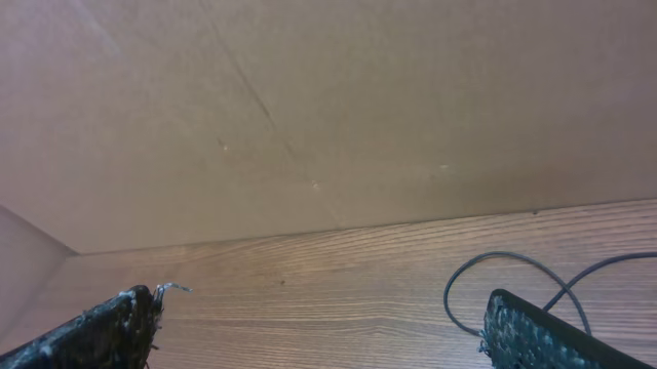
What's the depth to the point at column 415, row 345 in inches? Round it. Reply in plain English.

Looking through the camera, the point at column 415, row 345 is about 16 inches away.

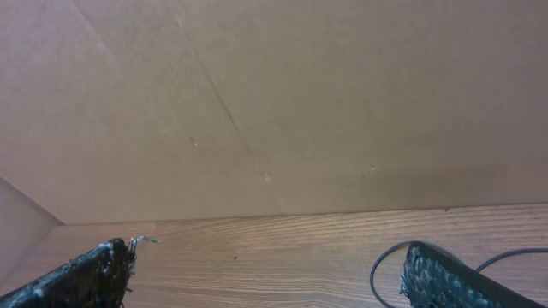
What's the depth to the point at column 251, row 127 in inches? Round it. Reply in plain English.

Looking through the camera, the point at column 251, row 127 is about 18 inches away.

